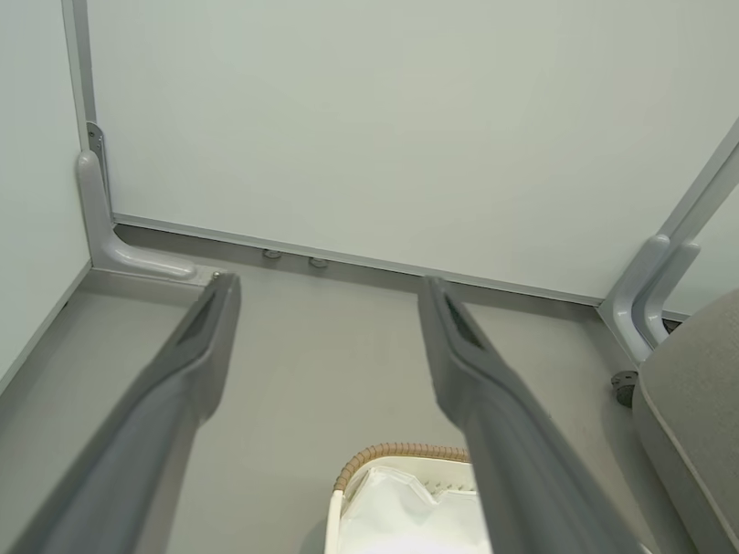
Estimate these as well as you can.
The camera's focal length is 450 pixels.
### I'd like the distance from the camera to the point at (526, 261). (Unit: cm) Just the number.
86.3

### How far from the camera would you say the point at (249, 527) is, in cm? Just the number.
49.4

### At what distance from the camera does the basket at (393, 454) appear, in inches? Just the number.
18.1

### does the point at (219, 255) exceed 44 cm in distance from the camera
yes

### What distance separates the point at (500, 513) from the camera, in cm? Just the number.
7.1

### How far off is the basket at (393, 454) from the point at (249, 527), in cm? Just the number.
20.2

